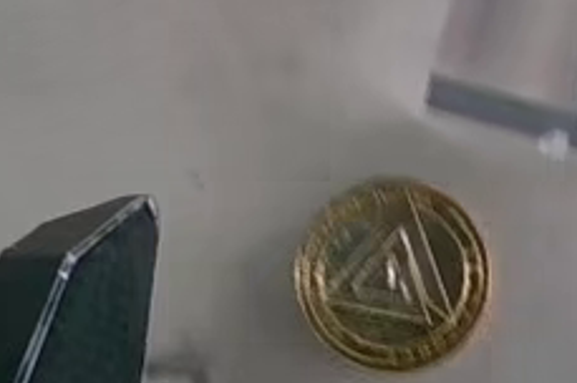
Q: What width must the gripper clear to close on the gold coin in mm? Just the number.
A: 23
